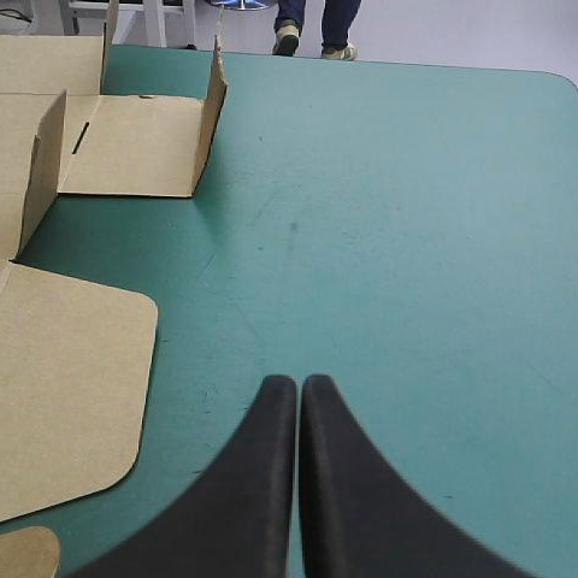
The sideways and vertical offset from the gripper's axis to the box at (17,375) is 6 inches left and 4 inches down.
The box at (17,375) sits 10 inches from the gripper's fingertips.
